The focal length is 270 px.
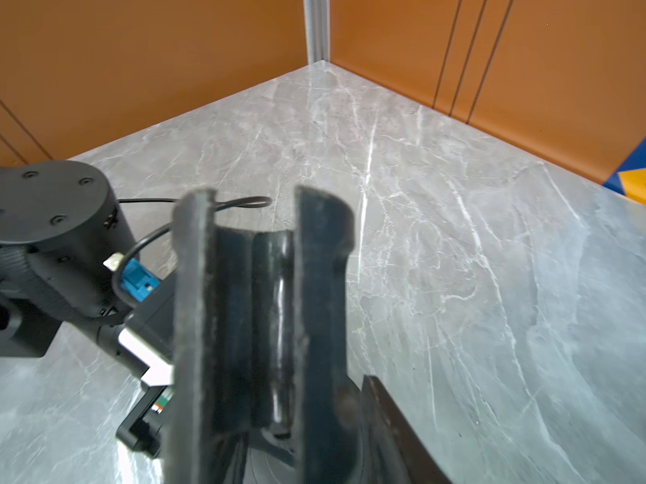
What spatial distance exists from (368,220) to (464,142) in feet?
0.717

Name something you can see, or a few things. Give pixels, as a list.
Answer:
- black U-shaped clip [263,315]

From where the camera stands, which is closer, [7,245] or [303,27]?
[7,245]

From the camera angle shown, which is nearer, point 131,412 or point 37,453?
point 131,412

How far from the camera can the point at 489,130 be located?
1.545ft

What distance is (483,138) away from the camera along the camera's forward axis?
1.424ft

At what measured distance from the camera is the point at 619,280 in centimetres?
28.3

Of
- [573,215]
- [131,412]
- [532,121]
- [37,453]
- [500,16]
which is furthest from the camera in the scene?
[532,121]

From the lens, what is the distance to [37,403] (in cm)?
22.9

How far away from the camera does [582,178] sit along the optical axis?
1.218 ft

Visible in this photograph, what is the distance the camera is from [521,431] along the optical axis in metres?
0.212

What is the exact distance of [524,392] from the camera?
0.744ft

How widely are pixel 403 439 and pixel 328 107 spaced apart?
53.0cm

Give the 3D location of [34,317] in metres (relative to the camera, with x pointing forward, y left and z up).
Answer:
(0.171, 0.193, -0.047)

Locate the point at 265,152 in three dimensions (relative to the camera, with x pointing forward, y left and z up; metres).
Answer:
(0.441, 0.097, 0.139)

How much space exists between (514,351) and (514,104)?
35.8cm

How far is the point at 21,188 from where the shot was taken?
130 millimetres

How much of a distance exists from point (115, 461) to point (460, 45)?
636mm
